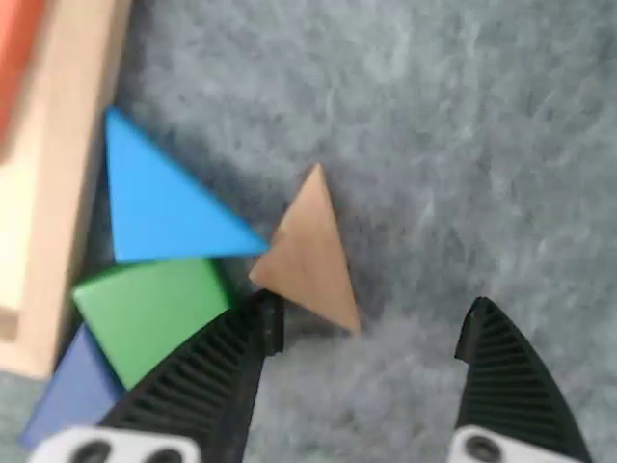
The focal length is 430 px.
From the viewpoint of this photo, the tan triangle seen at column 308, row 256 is 11.1 cm away.
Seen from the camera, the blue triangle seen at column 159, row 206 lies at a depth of 10.1 cm.
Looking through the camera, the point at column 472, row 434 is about 7.3 cm away.
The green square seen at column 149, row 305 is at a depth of 11.2 cm.
